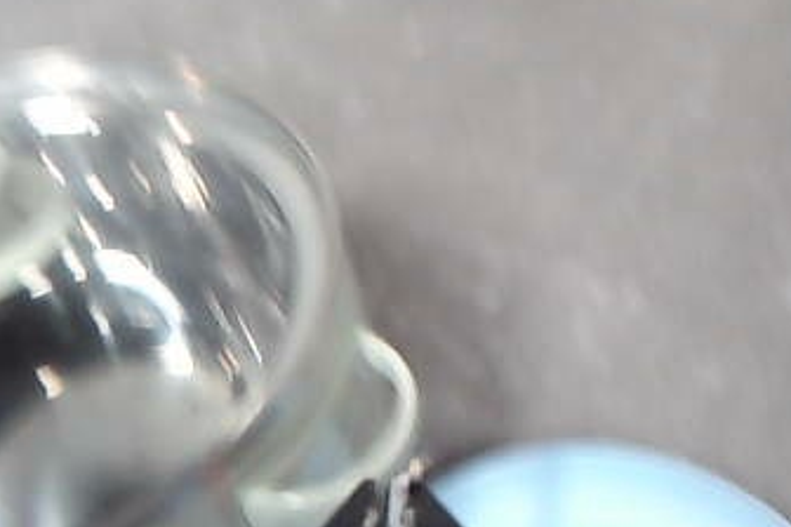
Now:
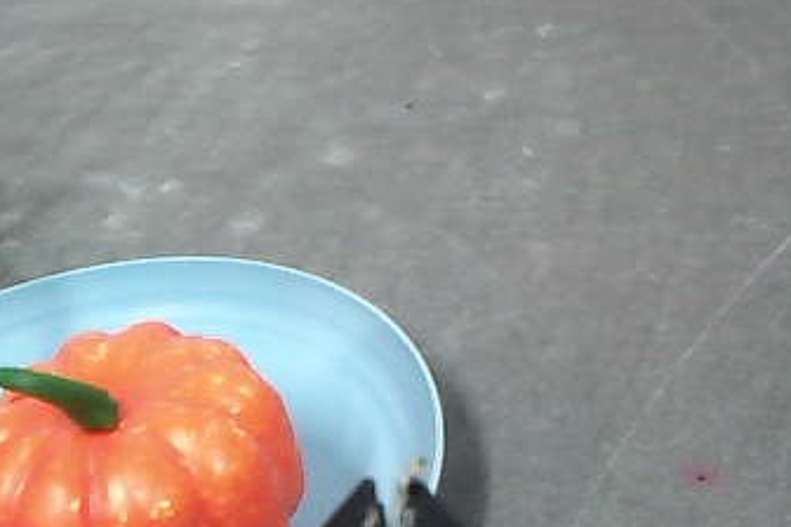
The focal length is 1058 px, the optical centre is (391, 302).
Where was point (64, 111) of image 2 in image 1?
[529, 151]
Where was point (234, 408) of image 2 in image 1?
out of view
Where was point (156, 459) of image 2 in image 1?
out of view
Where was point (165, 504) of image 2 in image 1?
out of view
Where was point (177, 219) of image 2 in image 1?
[643, 346]
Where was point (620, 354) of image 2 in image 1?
out of view
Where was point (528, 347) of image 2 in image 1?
out of view
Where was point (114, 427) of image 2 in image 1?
out of view
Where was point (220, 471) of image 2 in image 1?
out of view
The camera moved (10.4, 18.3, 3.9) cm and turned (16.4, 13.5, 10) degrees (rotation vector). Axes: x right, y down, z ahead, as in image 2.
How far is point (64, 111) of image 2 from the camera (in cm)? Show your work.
Match in image 1: (529, 151)
Lens distortion: small
Without the rotation = (529, 151) rotated by (-16.4, -13.5, -10) degrees = (276, 456)
Parallax in y = 456 - 111 = 345 px
Pixels from centre = 456 - 302 = 154 px
Depth = (focal length * move down - pixels from centre * move ahead) / parallax = (1058 * 18.3 - 154 * 3.9) / 345 = (19361.4 - 600.6) / 345 = 18760.8 / 345 = 54.4 cm
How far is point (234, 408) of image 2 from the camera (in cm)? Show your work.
Match in image 1: out of view, so can't triangulate
Depth ≈ 25.0 cm
